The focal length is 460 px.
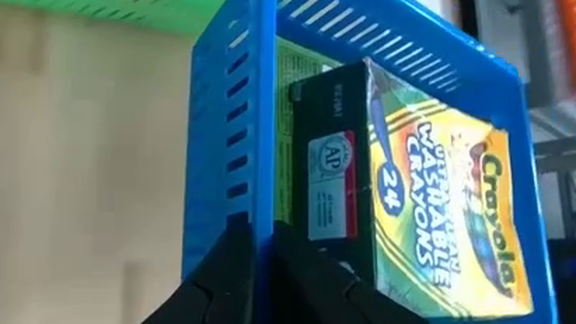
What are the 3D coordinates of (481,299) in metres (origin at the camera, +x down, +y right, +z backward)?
(0.046, 0.064, -0.164)

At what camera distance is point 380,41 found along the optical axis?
0.176 m

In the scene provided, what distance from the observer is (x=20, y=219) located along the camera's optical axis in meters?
0.175

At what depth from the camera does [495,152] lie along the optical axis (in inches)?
7.66

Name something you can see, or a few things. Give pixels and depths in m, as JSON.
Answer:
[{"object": "crayon box", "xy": [437, 201], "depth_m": 0.157}]

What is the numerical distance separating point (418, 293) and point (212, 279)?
0.084 meters

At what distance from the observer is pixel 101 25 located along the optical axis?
217mm

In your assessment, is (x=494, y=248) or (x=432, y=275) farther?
(x=494, y=248)

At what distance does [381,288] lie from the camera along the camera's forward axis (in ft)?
0.415

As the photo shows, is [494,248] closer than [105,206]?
Yes

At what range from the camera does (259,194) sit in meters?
0.101

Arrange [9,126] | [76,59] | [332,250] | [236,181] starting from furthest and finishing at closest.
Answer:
[76,59]
[9,126]
[332,250]
[236,181]

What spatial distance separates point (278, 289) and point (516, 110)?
0.547 ft

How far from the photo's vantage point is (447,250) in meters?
0.155

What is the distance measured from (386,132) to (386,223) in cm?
2.8

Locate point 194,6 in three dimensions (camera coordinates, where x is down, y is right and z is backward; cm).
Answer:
(-7.1, -4.3, -20.7)

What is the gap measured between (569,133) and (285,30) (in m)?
0.226

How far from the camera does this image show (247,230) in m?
0.099
